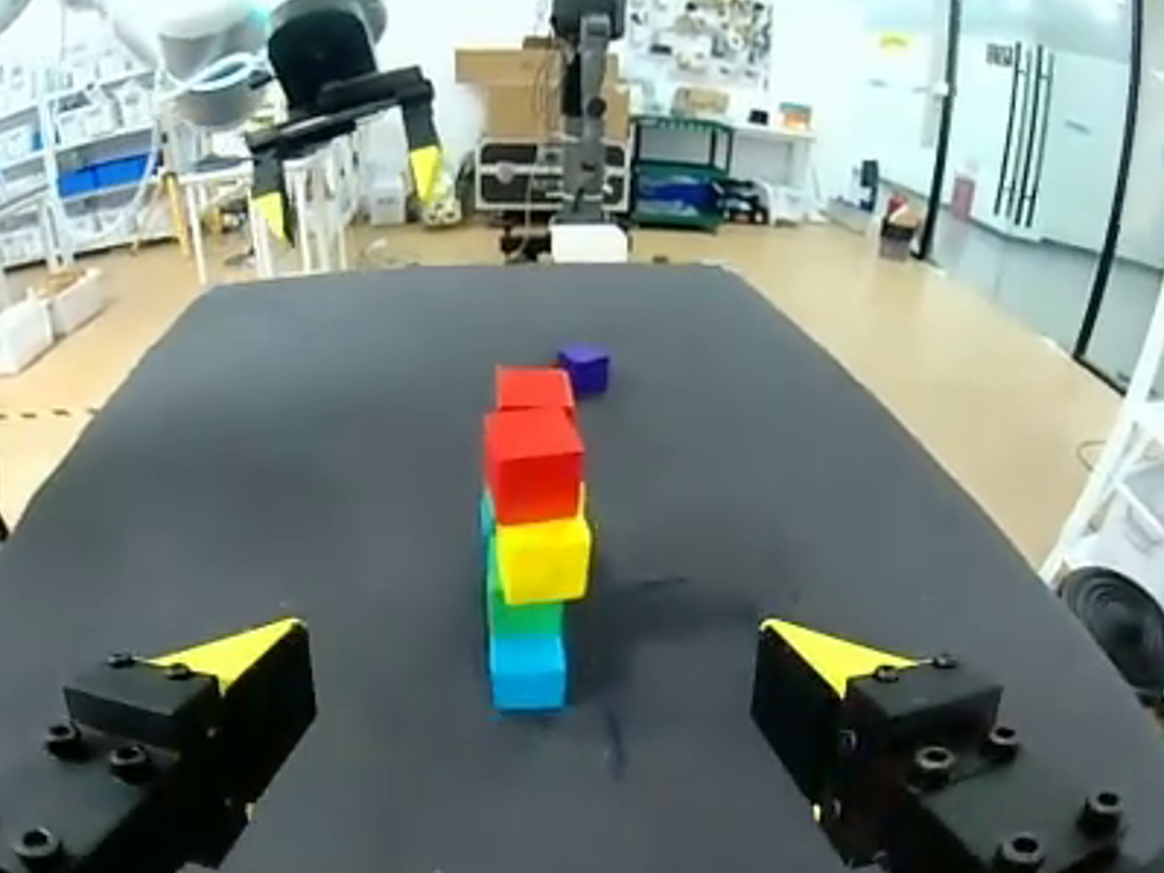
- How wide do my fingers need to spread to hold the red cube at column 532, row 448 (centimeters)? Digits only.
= 3.3
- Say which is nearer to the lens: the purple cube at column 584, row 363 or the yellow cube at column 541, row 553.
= yellow cube
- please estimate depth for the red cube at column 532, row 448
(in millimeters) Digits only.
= 209
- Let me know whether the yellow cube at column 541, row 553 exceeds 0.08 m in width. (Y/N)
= N
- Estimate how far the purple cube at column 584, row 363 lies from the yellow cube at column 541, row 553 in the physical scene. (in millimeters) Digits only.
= 268
